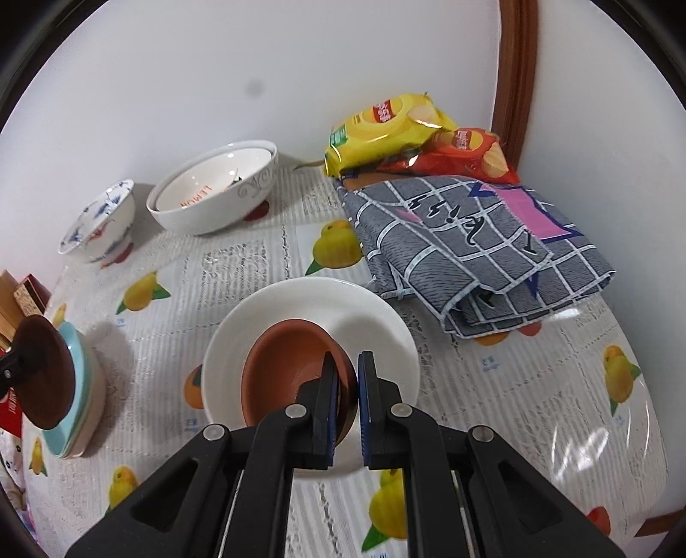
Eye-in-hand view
Operator: is the yellow snack bag at (386,124) behind the white bowl at (386,326) depth-wise
Return a boolean.
Robot: true
Operator: How much distance separates the camera from the folded grey checked cloth at (471,249)? Roughly is fine.
Robot: 22 cm
Operator: Camera-to-terracotta-coloured bowl at (292,369) range? Roughly is fine.
Robot: 13 cm
Operator: What is the depth value of the point at (483,241)? Roughly is fine.
Robot: 23 cm
Operator: Estimate the distance that separates the white bowl at (386,326) and the red snack bag at (462,154). Roughly is fine.
Robot: 28 cm
Operator: How far do you reckon the point at (290,428) is from the point at (397,402)? Roughly is fine.
Robot: 4 cm
Operator: What distance separates the folded grey checked cloth at (471,249) from the terracotta-coloured bowl at (292,369)? Roughly is fine.
Robot: 19 cm
Operator: What is the Euclidean distance between the yellow snack bag at (386,124) and the point at (483,241)? Roughly is fine.
Robot: 20 cm
